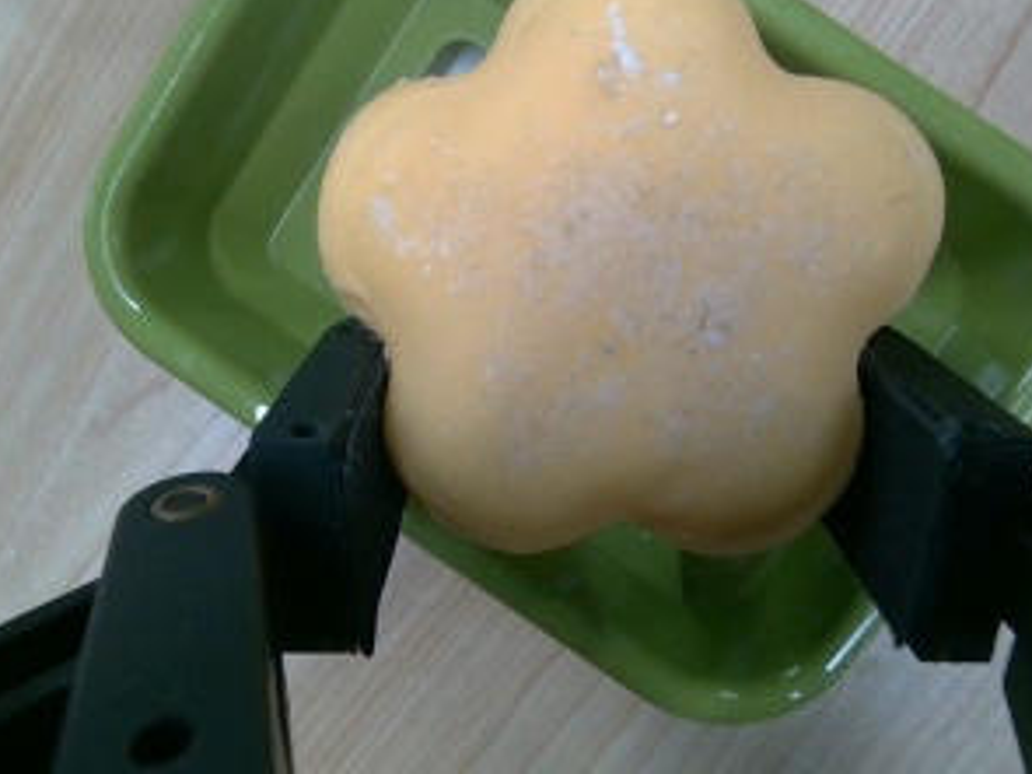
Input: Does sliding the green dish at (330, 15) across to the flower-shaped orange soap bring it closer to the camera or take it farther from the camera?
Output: Closer.
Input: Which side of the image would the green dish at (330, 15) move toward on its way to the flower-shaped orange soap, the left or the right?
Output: Right.
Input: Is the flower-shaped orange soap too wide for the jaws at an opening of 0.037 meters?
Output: Yes.
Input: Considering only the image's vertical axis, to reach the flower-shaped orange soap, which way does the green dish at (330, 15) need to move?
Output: Down.
